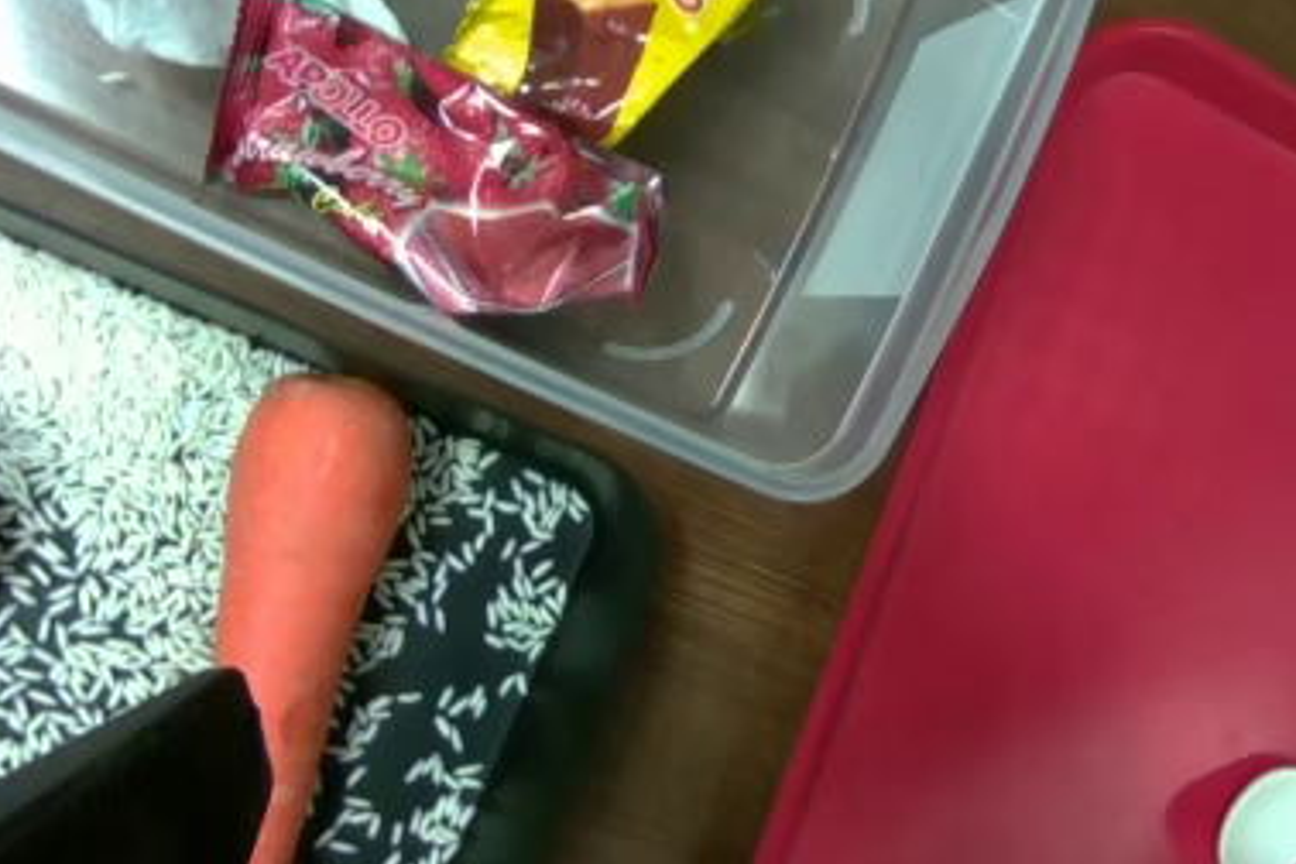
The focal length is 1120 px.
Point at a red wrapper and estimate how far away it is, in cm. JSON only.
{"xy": [509, 214], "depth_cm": 26.1}
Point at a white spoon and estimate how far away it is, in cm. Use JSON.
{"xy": [1277, 828], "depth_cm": 35.7}
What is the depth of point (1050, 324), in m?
0.349
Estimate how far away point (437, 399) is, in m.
0.288
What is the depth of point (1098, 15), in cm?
36.1
